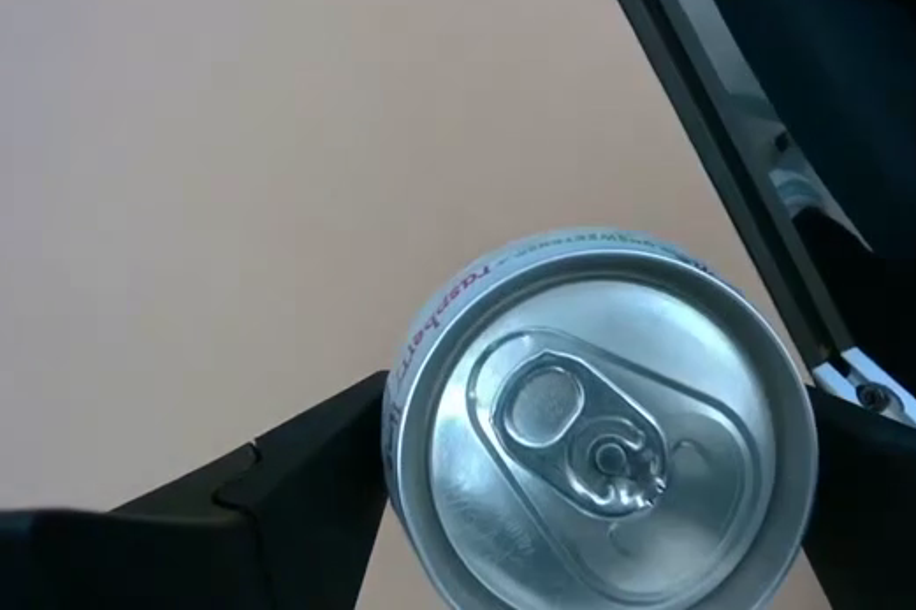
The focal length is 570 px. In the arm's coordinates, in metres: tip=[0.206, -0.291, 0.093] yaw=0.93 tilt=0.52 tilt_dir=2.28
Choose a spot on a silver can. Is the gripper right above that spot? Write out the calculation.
Silver can: pixel (600, 436)
Going straight down, the gripper lands at: (578, 398)
Offset right in the image ≈ -0.004 m
Offset up in the image ≈ -0.005 m
Image right, in the arm's axes = (cos(yaw), sin(yaw)) = (cos(0.93), sin(0.93)) = (0.598, 0.802)
Image up, in the arm's axes = (-sin(yaw), cos(yaw)) = (-0.802, 0.598)
Move = offset right · image right + offset up · image up = -0.004 · (0.598, 0.802) + (-0.005) · (-0.802, 0.598) = (0.002, -0.006) m
Target = tip + move = (0.206, -0.291) + (0.002, -0.006) = (0.208, -0.297) m
Distance to move = √(0.002² + (-0.006)²) = 0.006 m
Lined up (within 0.02 m)? 0.006 < 0.02, so yes
